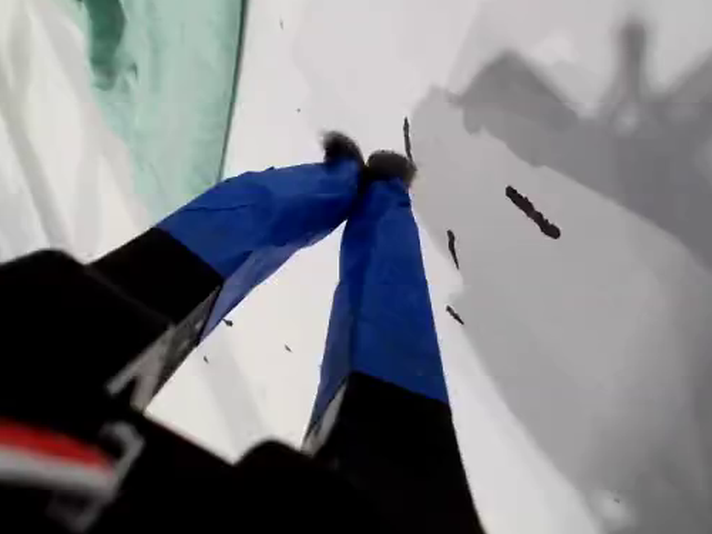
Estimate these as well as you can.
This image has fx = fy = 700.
Q1. I'd like to know how much farther the spot at pixel x=473, y=126 is than the spot at pixel x=632, y=135 from where the camera is. Use cm.
A1. around 2.7 cm

Q2. Estimate depth: the spot at pixel x=634, y=325. Use cm.
A2. around 12.1 cm

Q3. What's the distance to the spot at pixel x=607, y=154 from the camera position? Use cm.
A3. around 11.7 cm

Q4. Tell me the distance between the camera and the spot at pixel x=29, y=29. Use cm.
A4. around 44.2 cm

